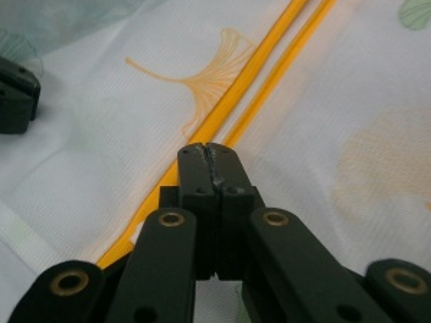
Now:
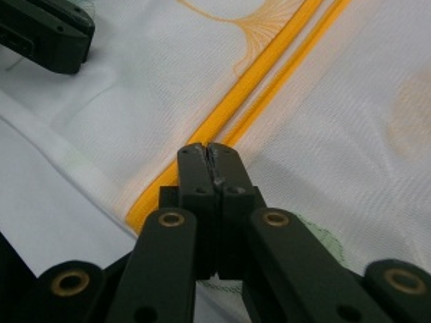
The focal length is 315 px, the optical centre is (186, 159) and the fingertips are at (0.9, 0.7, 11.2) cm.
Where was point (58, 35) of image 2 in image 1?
out of view
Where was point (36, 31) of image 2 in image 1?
out of view
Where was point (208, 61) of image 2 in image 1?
[158, 121]
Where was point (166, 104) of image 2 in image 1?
[118, 167]
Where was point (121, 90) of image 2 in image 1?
[71, 151]
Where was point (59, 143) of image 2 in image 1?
[5, 212]
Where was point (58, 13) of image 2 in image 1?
[0, 76]
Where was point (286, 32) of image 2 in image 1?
[234, 90]
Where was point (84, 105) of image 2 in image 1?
[31, 171]
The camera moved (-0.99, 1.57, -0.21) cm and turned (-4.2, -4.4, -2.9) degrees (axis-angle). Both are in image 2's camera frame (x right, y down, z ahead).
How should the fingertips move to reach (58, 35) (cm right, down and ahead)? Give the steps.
Same point in image 1: out of view, so can't triangulate
Depth ≈ 13.4 cm
Right of the camera = (x - centre x) * depth / focal length = (58 - 186) * 13.4 / 315 = -5.4 cm
Down from the camera = (y - centre y) * depth / focal length = (35 - 159) * 13.4 / 315 = -5.3 cm
Offset = (right, down, depth) - fingertips = (-5.4, -5.3, 13.4) - (0.9, 0.7, 11.2) = (-6.3, -6.0, 2.2) cm
Would closing now pinch that exact spot? no
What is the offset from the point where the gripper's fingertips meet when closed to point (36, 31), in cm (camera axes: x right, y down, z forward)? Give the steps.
Same point in image 1: out of view, so can't triangulate
Depth ≈ 13.3 cm
Right of the camera = (x - centre x) * depth / focal length = (36 - 186) * 13.3 / 315 = -6.3 cm
Down from the camera = (y - centre y) * depth / focal length = (31 - 159) * 13.3 / 315 = -5.4 cm
Offset = (right, down, depth) - fingertips = (-6.3, -5.4, 13.3) - (0.9, 0.7, 11.2) = (-7.2, -6.1, 2.1) cm
Would closing now pinch that exact spot? no
